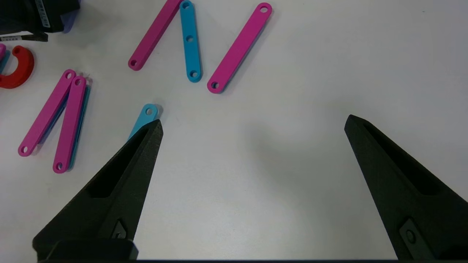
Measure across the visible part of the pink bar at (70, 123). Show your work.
True size ≈ 12.8 cm
Edge pixels: (59, 173), (81, 76)
Size in the image = √((81 - 59)² + (173 - 76)²) = 99 px
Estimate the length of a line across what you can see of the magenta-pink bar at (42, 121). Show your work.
True size ≈ 12.9 cm
Edge pixels: (22, 156), (73, 70)
Size in the image = √((73 - 22)² + (156 - 70)²) = 100 px
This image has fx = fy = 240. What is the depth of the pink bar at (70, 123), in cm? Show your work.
Depth = focal length · true size / size in the image = 240 · 12.8 / 99 = 31.0 cm
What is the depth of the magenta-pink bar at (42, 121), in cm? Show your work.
Depth = focal length · true size / size in the image = 240 · 12.9 / 100 = 31.0 cm
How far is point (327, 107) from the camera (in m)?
0.265
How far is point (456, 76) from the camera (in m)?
0.250
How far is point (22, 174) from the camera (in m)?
0.315
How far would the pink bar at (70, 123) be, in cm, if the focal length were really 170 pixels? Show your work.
Depth = focal length · true size / size in the image = 170 · 12.8 / 99 = 22.0 cm
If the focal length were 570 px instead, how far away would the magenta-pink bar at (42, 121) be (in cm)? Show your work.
Depth = focal length · true size / size in the image = 570 · 12.9 / 100 = 73.5 cm
